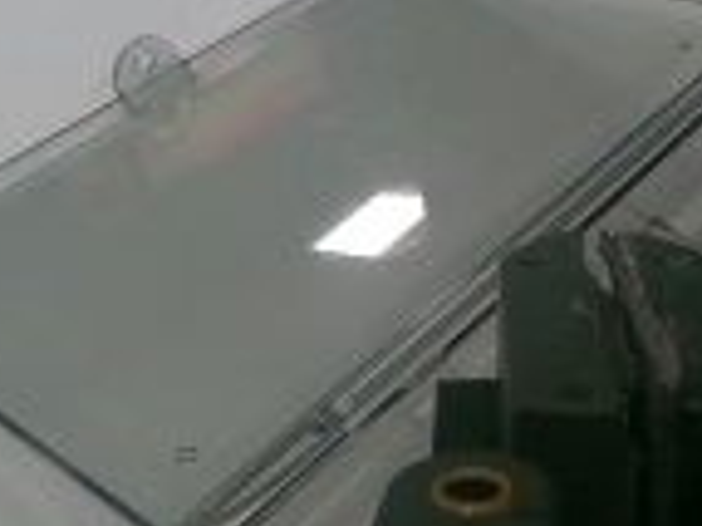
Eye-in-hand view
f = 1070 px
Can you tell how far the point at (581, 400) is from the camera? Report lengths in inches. 3.1 in.
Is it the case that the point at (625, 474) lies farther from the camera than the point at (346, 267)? No.
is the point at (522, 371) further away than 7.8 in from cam No.
